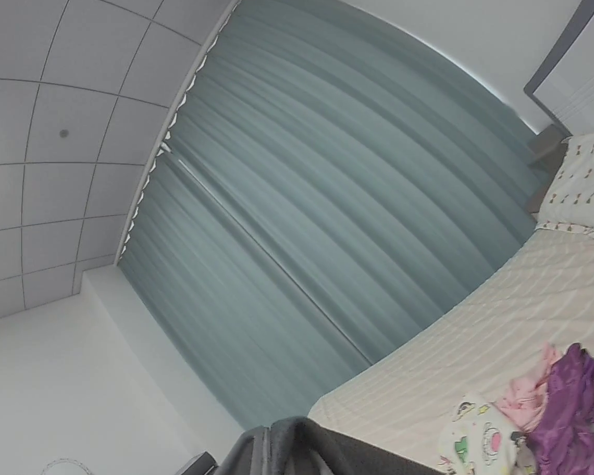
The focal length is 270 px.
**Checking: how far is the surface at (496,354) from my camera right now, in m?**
Roughly 0.61 m.

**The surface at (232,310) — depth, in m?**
Roughly 2.17 m.

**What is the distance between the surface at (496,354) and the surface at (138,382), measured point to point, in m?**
Roughly 2.97 m.

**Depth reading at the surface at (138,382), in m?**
Roughly 2.23 m.

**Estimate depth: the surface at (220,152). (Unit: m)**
Roughly 2.06 m.

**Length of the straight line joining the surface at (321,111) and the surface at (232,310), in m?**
Roughly 1.66 m.

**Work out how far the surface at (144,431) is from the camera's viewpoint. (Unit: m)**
Roughly 1.92 m.

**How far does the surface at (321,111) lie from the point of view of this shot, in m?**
Roughly 1.70 m.

